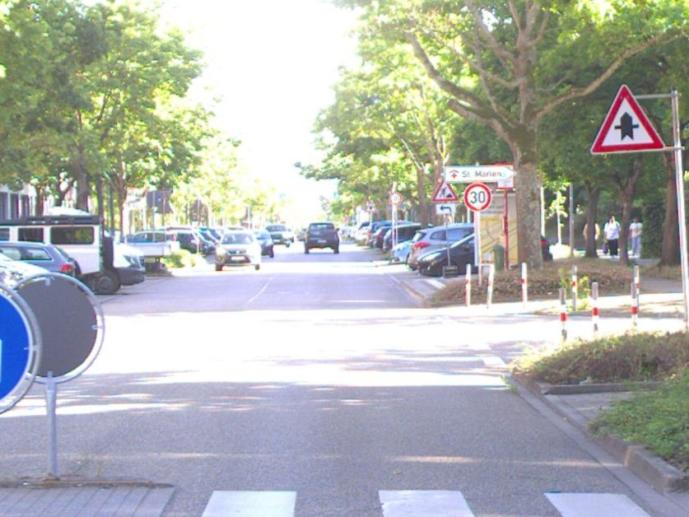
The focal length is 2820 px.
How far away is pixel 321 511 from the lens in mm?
16004

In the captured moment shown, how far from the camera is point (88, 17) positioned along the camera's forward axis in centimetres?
6192

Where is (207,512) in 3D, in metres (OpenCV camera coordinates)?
(-0.77, 1.42, 15.89)

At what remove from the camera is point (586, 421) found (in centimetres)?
2405

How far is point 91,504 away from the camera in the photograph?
16.1 metres

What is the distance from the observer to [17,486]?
1725 cm

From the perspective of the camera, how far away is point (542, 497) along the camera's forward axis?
55.7 feet

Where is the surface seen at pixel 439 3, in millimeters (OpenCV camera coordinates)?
(1843, -4925, 54890)

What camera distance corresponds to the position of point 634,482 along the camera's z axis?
1814cm

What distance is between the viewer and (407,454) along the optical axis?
20.0 meters

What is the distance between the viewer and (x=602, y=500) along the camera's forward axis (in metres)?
16.7

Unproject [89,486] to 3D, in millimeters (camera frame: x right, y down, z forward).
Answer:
(-1555, 1379, 17263)
